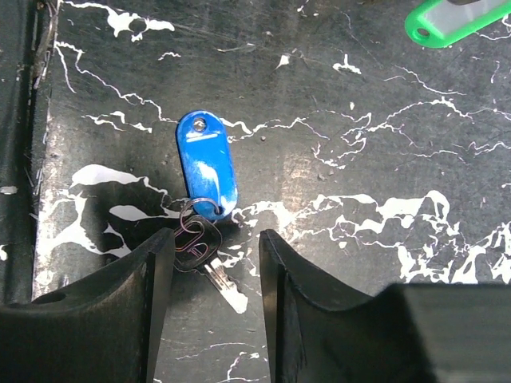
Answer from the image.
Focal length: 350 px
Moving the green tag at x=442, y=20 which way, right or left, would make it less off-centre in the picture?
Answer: left
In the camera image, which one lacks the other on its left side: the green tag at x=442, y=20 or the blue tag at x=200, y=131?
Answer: the blue tag
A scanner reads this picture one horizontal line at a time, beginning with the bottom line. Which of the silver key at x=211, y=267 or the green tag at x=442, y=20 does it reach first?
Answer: the silver key
